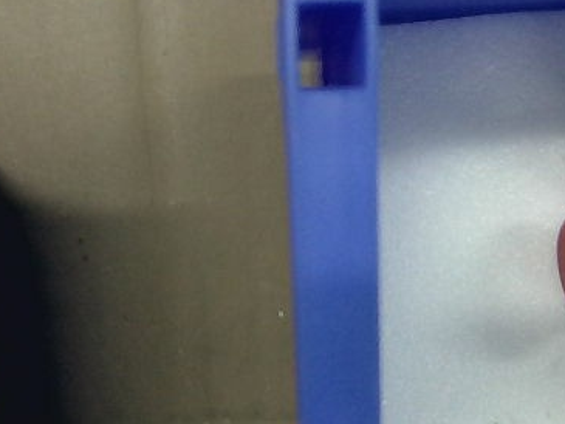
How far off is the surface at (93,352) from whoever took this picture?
27.1cm

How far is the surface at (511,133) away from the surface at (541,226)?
3.4cm

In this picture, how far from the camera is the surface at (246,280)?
26.7cm

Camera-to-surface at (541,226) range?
24.6cm

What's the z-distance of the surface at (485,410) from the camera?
26.7cm

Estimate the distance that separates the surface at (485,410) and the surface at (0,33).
22.3cm

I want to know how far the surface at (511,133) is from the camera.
24.5cm

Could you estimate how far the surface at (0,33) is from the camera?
25.6cm

